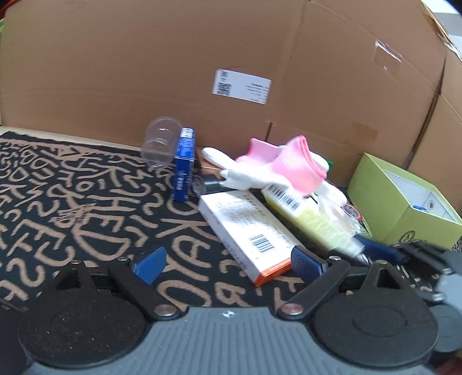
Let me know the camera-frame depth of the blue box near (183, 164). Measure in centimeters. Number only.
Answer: 22.6
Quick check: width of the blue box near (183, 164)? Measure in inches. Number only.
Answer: 0.8
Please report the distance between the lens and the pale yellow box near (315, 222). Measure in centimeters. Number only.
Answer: 20.1
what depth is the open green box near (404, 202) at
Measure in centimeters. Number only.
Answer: 22.6
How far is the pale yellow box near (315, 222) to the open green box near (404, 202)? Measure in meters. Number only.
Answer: 0.162
